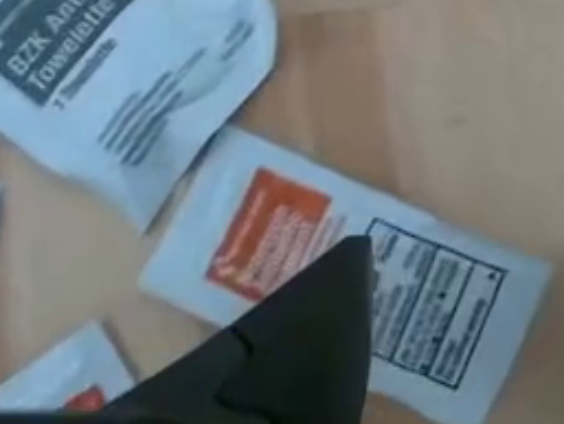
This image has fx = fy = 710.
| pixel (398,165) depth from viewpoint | 12.1 cm |
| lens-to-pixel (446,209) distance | 11.9 cm |
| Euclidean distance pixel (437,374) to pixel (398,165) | 3.5 cm |
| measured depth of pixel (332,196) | 12.4 cm |
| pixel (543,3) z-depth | 11.5 cm |
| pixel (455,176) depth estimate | 11.9 cm |
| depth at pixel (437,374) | 11.9 cm |
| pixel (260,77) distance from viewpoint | 12.7 cm |
